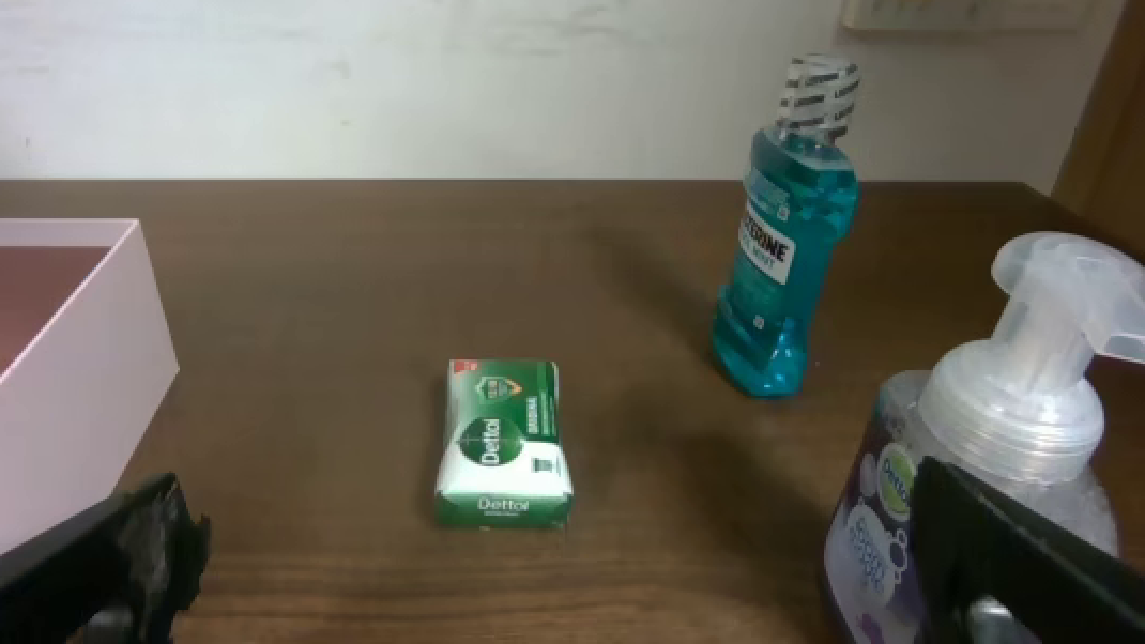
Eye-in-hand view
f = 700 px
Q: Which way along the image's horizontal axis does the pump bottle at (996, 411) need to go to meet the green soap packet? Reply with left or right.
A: Left.
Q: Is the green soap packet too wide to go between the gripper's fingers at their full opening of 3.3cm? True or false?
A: True.
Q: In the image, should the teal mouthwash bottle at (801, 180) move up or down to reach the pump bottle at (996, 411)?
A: Down.
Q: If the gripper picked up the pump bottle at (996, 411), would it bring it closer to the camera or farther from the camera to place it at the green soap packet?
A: Farther.
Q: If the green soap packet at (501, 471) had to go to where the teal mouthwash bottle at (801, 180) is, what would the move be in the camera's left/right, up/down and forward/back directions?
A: 14.1cm right, 12.6cm up, 3.9cm forward.
